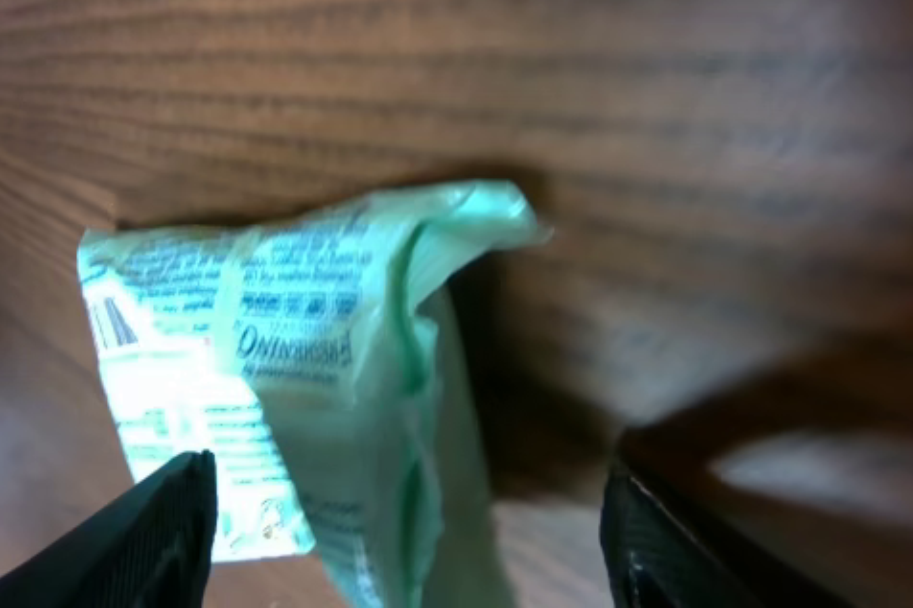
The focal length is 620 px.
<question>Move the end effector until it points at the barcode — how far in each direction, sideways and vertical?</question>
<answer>left 5.7 cm; up 1.0 cm</answer>
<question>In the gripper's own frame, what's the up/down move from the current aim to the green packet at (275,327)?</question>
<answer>up 2.7 cm</answer>
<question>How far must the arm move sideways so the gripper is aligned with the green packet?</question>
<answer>left 1.8 cm</answer>
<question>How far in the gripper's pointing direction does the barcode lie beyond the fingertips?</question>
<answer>3.0 cm</answer>
